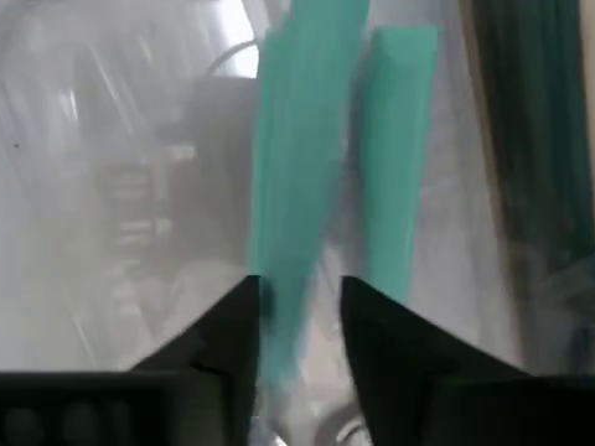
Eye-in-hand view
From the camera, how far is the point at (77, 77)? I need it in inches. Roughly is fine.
5 in
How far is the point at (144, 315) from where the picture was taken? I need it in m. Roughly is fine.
0.15 m
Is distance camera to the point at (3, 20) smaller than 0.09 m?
nope
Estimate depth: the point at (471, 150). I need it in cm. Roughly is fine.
14 cm
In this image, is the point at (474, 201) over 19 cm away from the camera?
nope
